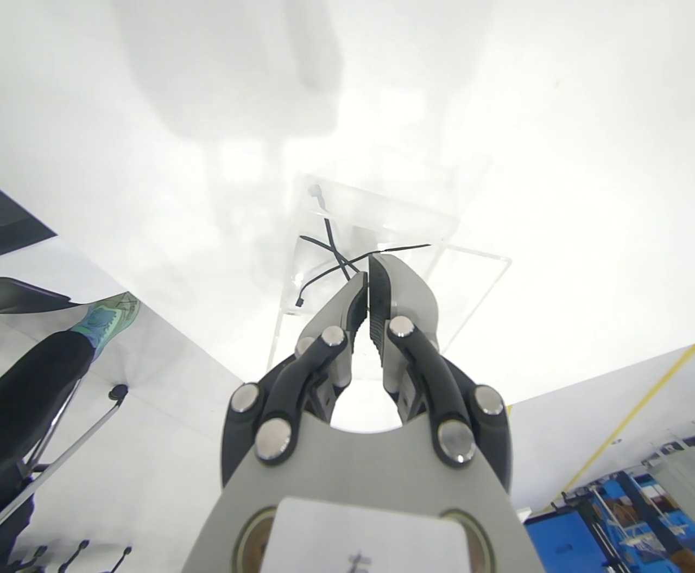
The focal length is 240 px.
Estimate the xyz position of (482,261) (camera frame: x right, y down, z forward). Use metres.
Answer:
(0.078, -0.005, 0.163)

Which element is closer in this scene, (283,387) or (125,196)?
(283,387)

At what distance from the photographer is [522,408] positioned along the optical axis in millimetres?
1944

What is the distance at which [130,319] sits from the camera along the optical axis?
2.811ft

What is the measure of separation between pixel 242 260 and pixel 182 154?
0.056m

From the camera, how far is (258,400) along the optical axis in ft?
0.222

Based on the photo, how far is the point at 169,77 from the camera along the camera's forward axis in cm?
9.1

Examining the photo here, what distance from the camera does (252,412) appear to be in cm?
6.5

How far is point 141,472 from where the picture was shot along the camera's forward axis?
5.055ft

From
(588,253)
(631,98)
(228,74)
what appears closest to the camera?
(228,74)

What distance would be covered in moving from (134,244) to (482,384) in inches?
6.65

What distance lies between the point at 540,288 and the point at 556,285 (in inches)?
0.53

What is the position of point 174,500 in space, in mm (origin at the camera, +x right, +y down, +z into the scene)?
(-1467, 1756, 1820)

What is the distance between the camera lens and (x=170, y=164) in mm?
106

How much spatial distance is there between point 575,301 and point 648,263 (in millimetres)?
56

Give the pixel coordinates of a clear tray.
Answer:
(478,255)

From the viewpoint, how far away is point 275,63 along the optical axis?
0.093 m

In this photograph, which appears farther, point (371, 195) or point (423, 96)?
point (371, 195)
